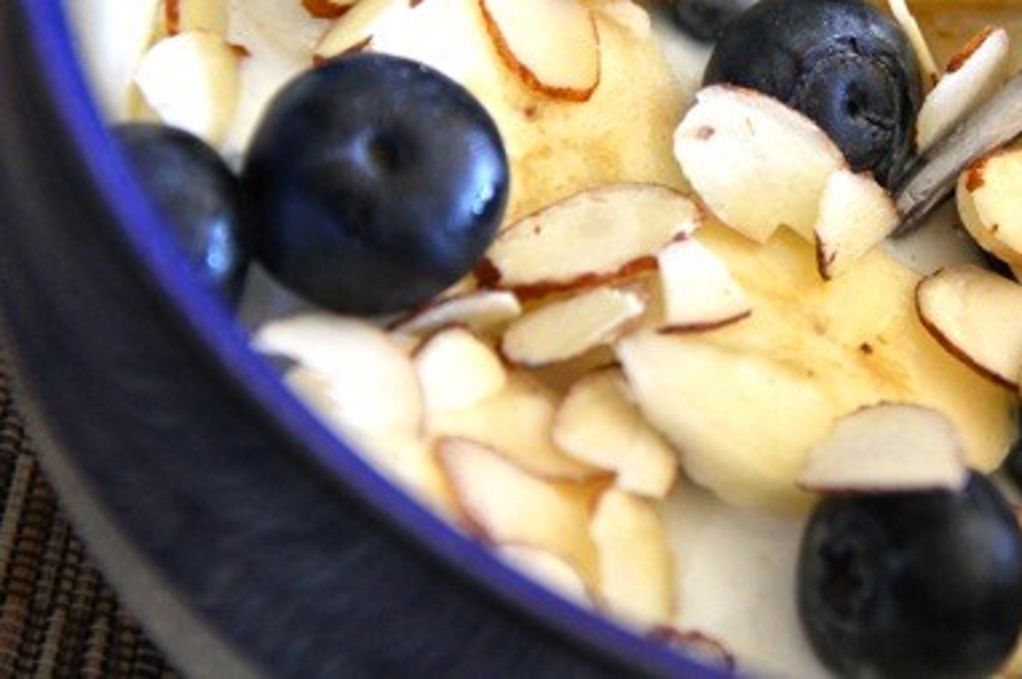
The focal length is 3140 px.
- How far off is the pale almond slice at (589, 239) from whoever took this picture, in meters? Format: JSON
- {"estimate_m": 0.210}
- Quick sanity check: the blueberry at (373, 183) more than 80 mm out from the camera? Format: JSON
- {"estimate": true}
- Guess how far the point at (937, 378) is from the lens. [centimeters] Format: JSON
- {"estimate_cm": 21.6}
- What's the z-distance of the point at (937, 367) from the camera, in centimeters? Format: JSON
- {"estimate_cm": 21.7}
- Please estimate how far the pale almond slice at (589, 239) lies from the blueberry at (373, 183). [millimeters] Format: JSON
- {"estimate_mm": 18}
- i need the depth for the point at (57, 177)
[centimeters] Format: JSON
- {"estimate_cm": 17.9}
